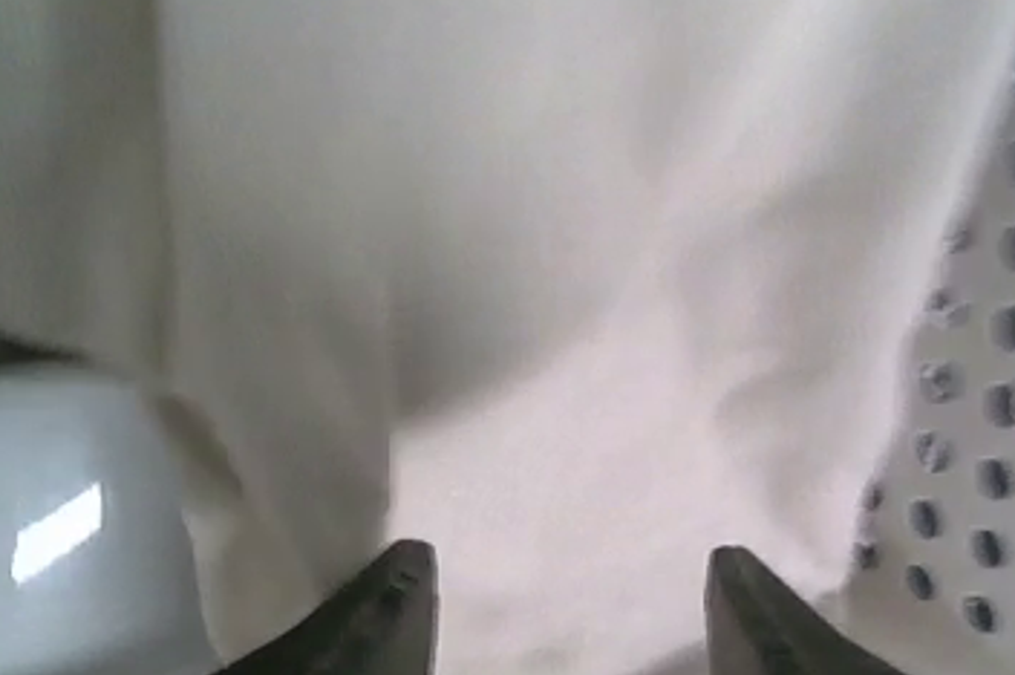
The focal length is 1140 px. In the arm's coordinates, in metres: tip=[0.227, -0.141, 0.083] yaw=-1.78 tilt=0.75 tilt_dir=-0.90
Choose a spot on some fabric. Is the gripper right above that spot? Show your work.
Fabric: at (497, 119)
Going straight down, the gripper lands at: (486, 506)
Offset right in the image ≈ -0.001 m
Offset up in the image ≈ 0.057 m
Image right, in the arm's axes = (cos(yaw), sin(yaw)) = (cos(-1.78), sin(-1.78)) = (-0.208, -0.978)
Image up, in the arm's axes = (-sin(yaw), cos(yaw)) = (0.978, -0.208)
Move = offset right · image right + offset up · image up = -0.001 · (-0.208, -0.978) + 0.057 · (0.978, -0.208) = (0.056, -0.011) m
Goal = tip + move = (0.227, -0.141) + (0.056, -0.011) = (0.283, -0.152) m
Length of the move = √(0.056² + (-0.011)²) = 0.057 m
Lined up (within 0.02 m)? 0.057 ≥ 0.02, so no
